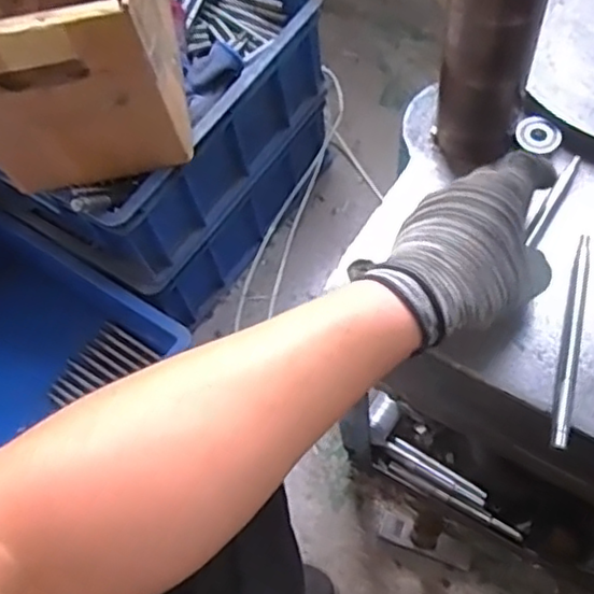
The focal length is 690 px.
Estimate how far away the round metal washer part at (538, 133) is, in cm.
54.2
